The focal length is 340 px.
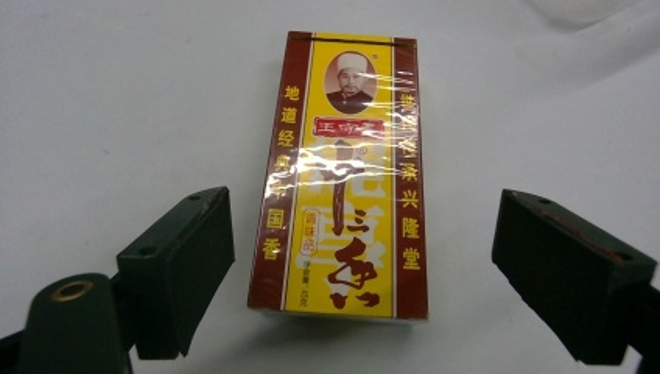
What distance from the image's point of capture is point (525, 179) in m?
0.155

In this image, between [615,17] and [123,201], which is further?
[615,17]

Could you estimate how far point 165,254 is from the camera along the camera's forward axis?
0.063 m

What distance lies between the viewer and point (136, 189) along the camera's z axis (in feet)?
0.490

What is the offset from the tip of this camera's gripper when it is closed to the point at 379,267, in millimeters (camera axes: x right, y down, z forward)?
(7, 20, 2)

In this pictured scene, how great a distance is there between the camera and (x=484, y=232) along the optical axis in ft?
0.477

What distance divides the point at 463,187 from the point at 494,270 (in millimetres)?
38

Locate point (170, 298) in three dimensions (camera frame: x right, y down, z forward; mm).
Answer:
(-30, 21, 64)

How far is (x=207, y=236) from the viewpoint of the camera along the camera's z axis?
0.266 feet

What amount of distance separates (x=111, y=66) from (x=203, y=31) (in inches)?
1.99

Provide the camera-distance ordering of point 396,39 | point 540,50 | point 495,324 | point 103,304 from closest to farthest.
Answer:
1. point 103,304
2. point 495,324
3. point 396,39
4. point 540,50

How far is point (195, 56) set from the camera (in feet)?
0.584

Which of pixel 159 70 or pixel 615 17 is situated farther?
pixel 615 17

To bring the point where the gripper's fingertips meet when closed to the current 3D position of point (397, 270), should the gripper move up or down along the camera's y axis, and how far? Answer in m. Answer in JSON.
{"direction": "down", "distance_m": 0.021}

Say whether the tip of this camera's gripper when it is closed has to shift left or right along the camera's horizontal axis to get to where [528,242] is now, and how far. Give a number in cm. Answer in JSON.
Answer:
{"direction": "right", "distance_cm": 3.9}

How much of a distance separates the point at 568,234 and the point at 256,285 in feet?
0.290

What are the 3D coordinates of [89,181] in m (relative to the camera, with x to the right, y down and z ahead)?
(-0.108, -0.003, 0.150)

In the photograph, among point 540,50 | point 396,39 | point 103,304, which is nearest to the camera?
point 103,304

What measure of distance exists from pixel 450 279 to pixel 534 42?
14.4 cm

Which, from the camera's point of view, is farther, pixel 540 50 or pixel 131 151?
pixel 540 50

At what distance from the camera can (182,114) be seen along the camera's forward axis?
0.164m

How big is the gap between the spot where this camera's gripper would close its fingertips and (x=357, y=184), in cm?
1.6

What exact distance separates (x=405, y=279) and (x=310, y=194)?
4.5 cm

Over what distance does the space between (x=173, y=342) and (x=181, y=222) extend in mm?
25

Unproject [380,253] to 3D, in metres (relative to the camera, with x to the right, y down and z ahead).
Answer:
(0.017, 0.023, 0.117)

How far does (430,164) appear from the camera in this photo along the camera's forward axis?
157 mm

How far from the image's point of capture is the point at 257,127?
0.163m
